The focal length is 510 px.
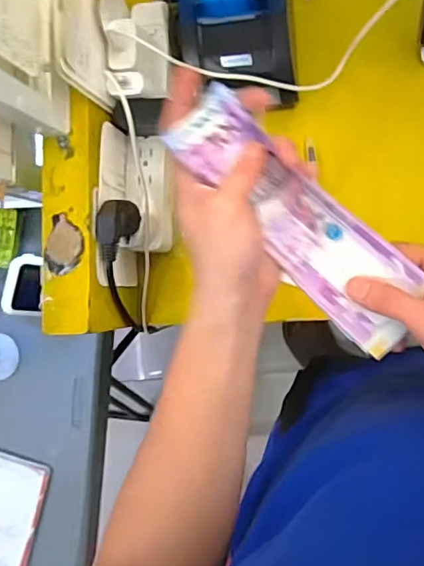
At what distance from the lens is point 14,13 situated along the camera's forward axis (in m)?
0.449

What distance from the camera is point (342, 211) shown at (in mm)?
335

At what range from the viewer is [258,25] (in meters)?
0.497

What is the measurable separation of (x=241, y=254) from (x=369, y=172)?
0.263m

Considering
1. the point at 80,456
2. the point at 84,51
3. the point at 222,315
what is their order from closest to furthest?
the point at 222,315 → the point at 84,51 → the point at 80,456

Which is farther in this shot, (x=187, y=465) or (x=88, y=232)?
(x=88, y=232)

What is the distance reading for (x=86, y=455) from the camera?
2.667ft

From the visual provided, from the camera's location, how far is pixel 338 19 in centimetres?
53.1

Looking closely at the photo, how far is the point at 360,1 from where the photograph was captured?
522 mm

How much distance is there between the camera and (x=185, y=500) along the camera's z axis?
361 mm

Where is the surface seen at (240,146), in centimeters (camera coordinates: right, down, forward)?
(2.1, -9.8, 36.0)

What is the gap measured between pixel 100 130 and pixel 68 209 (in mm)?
84

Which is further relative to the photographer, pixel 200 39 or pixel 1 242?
pixel 1 242

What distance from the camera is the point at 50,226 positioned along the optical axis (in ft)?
1.698

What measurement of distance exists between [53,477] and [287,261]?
0.633 metres

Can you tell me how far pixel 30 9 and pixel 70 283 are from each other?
0.248 meters

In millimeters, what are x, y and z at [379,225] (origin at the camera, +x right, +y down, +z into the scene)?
(177, -61, 516)

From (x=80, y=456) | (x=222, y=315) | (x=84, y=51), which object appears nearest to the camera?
(x=222, y=315)

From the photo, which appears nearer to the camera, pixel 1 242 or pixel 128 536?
pixel 128 536

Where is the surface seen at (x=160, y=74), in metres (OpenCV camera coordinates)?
(-0.053, -0.226, 0.552)

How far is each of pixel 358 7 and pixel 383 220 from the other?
23.6cm

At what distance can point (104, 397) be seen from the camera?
0.822m

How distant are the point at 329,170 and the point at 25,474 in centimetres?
64.8
